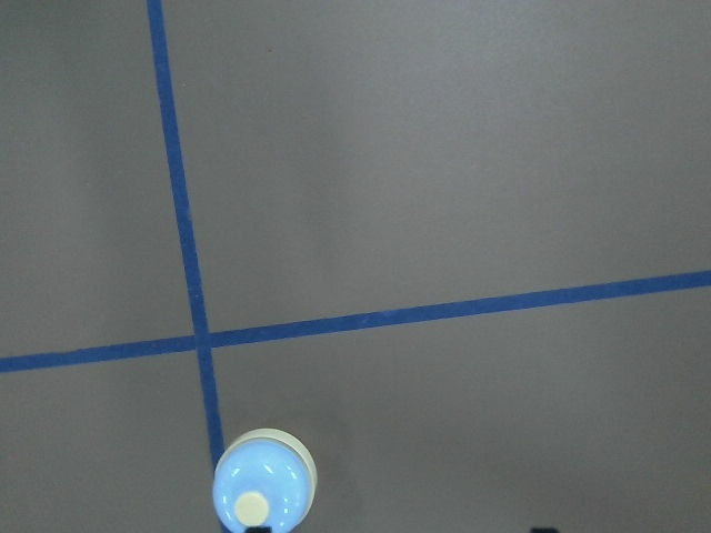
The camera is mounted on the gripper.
- depth of the surface at column 552, row 124: 33 centimetres
- depth at the surface at column 148, row 219: 35 centimetres
- the surface at column 393, row 386 z distance from camera: 34 centimetres
